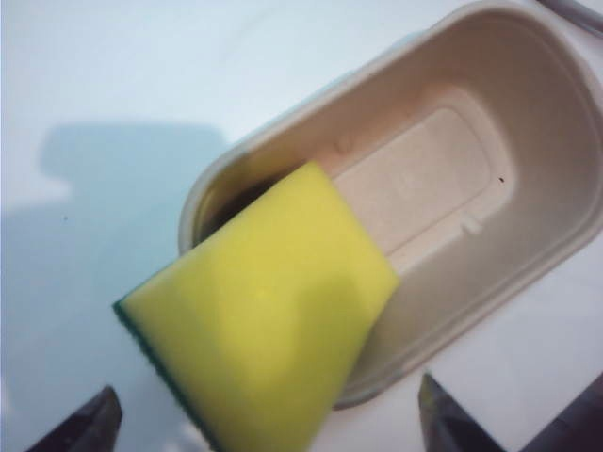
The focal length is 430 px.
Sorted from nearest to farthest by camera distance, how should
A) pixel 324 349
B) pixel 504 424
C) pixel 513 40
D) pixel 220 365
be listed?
pixel 220 365 < pixel 324 349 < pixel 513 40 < pixel 504 424

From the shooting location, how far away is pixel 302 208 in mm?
173

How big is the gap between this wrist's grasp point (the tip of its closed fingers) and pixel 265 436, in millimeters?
42

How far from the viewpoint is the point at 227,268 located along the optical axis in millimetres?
141

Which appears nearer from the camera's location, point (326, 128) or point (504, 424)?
point (326, 128)

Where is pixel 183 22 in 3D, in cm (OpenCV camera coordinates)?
(-6.0, -9.8, 20.5)

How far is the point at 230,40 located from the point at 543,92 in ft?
0.489

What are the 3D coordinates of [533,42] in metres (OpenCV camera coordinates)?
(0.096, -0.079, 0.183)

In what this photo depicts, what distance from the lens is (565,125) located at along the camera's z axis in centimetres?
20.0

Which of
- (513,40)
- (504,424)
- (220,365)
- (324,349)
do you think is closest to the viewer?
(220,365)

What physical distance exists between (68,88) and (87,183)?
0.144 ft

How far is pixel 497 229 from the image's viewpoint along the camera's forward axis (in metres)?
0.234

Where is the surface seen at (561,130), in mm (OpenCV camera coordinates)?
(118, -46, 203)

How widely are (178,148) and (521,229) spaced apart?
6.99 inches

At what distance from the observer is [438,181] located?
22.8 centimetres

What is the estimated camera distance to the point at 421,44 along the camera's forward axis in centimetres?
17.8

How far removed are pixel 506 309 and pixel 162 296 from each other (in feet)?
0.621

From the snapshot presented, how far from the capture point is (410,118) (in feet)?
0.733

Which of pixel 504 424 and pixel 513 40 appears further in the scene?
pixel 504 424

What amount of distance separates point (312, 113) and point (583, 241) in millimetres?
139

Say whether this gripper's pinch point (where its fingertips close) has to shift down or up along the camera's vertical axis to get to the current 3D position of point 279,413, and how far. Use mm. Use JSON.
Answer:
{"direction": "down", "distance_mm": 20}

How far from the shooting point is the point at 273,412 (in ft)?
0.434

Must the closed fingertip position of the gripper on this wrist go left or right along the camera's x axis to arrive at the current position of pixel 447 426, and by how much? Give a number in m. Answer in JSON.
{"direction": "right", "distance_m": 0.035}

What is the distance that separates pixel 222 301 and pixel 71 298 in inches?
4.22

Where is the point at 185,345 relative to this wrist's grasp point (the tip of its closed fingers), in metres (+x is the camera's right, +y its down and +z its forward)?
(-0.027, -0.003, 0.031)

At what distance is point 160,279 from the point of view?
12.9 cm

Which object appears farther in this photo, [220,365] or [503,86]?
[503,86]
